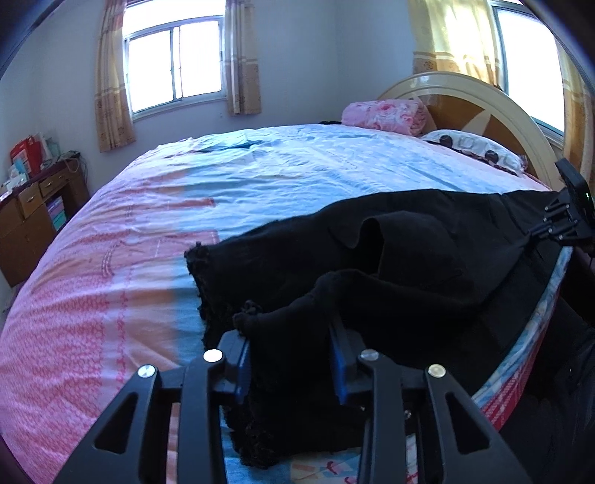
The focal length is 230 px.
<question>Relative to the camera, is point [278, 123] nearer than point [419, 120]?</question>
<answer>no</answer>
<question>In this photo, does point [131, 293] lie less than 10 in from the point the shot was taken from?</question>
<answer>yes</answer>
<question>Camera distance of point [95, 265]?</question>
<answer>7.1 in</answer>
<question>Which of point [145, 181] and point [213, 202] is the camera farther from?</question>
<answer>point [145, 181]</answer>
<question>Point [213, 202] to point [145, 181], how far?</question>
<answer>7.5 in</answer>
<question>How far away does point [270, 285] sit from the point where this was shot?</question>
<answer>6.0 in</answer>
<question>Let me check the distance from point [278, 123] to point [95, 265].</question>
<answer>91.3 in</answer>
